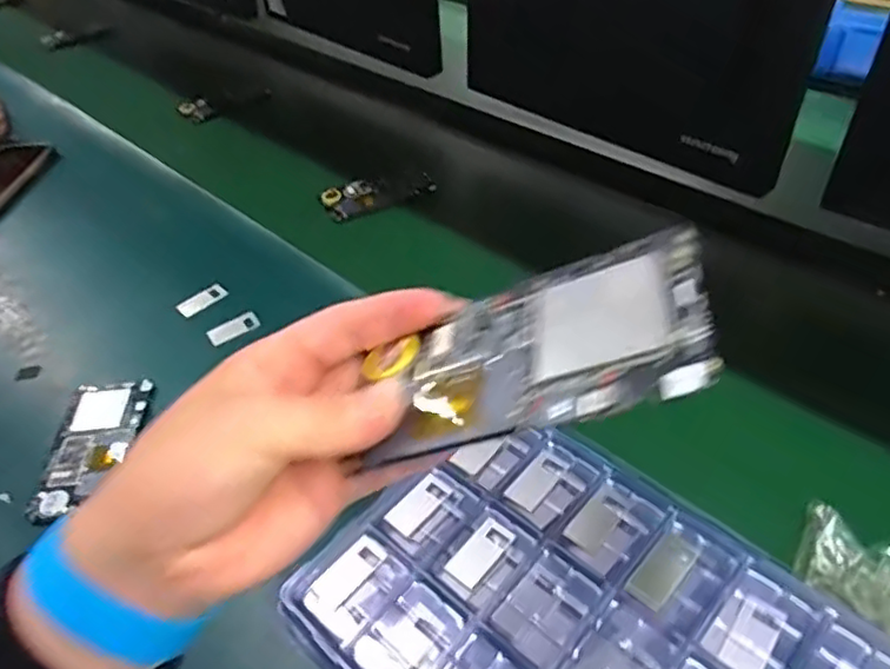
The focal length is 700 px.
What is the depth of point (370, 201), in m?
0.76
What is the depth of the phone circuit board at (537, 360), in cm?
22.3
